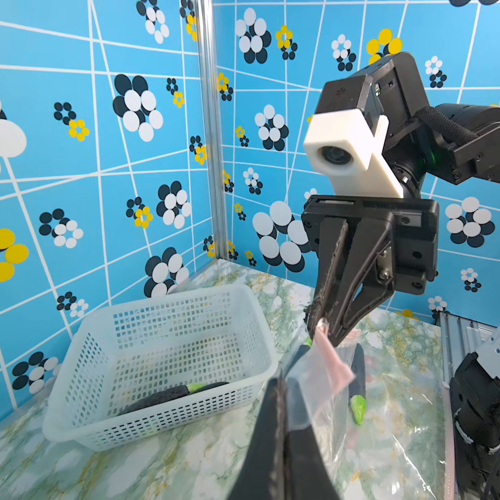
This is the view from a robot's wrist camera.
How wide must the gripper open to fit around the white basket? Answer in inches.
10.1 inches
Give me the depth of the white basket. Answer in inches.
25.1 inches
